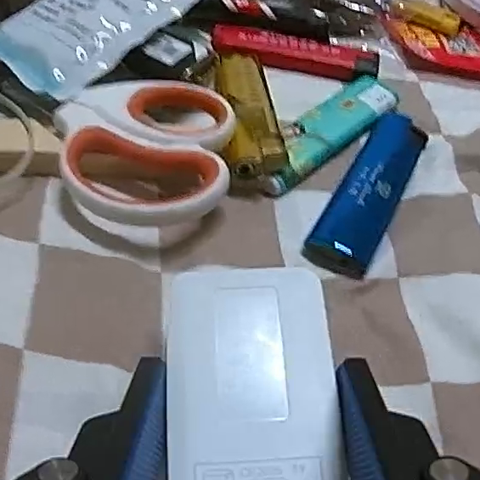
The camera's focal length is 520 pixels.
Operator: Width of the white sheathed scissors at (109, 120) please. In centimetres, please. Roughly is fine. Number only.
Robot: 5
